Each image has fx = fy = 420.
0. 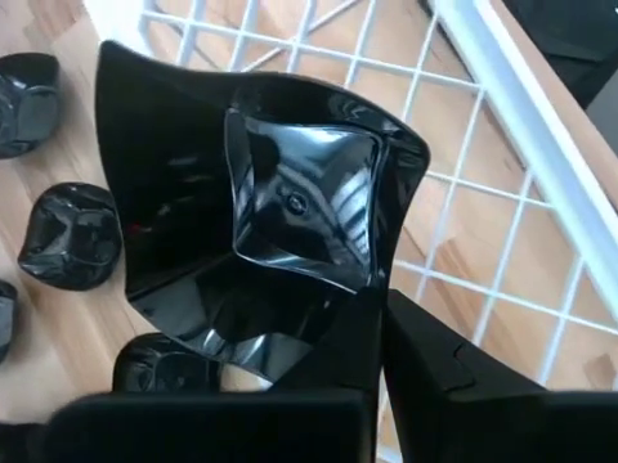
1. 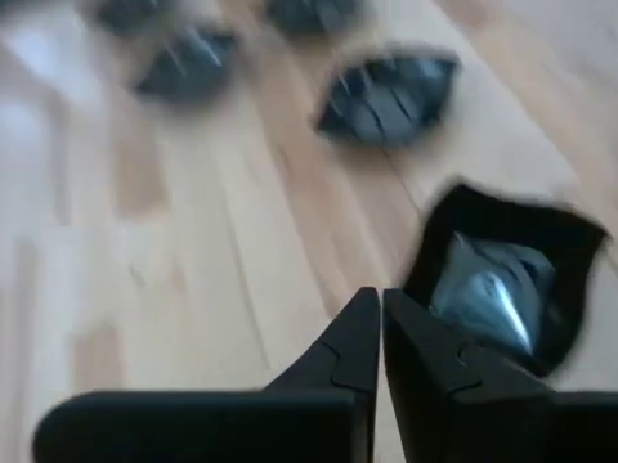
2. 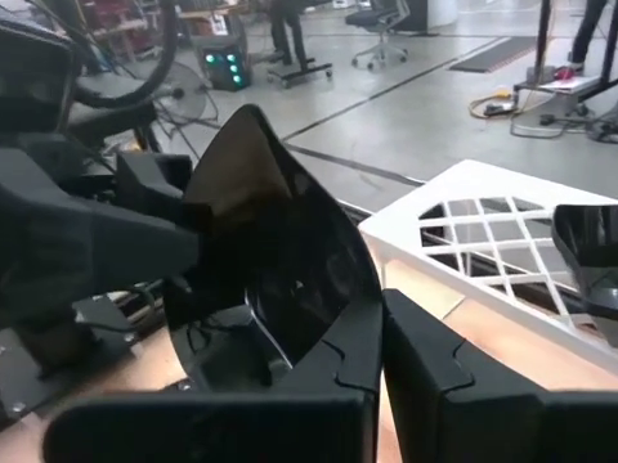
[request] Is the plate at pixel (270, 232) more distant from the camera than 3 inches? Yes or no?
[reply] Yes.
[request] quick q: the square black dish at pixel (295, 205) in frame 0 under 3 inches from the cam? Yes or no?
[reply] No.
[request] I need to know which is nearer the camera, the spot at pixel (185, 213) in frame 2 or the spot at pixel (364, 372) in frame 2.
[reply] The spot at pixel (364, 372) in frame 2.
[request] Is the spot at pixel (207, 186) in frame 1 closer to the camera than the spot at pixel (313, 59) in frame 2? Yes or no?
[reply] Yes.
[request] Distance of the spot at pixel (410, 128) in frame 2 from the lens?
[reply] ~108.8 inches.
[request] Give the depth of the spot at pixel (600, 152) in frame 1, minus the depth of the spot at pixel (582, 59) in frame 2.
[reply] -90.2 inches.
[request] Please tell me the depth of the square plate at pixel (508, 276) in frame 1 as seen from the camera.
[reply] ~8.9 inches.
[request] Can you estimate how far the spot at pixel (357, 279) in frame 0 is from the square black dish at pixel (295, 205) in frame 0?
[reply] ~1.1 inches.
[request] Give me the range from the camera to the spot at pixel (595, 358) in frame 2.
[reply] ~7.3 inches.
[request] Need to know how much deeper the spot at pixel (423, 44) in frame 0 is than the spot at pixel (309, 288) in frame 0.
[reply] ~6.2 inches.
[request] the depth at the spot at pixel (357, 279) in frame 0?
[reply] ~4.6 inches.
